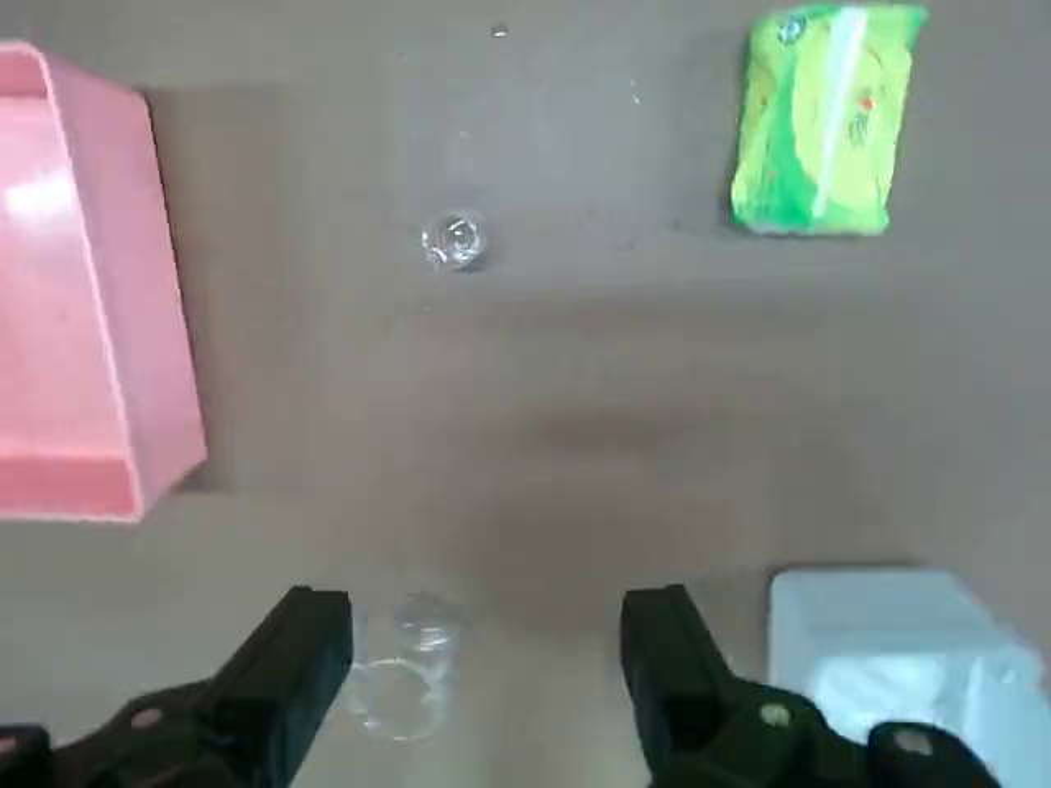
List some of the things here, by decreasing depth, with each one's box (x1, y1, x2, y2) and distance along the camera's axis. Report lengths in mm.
clear plastic cup: [345, 593, 463, 742], 613 mm
pink plastic bin: [0, 43, 205, 522], 561 mm
clear plastic cup: [420, 210, 488, 271], 489 mm
white plastic container: [770, 570, 1051, 788], 424 mm
green snack packet: [731, 5, 926, 235], 379 mm

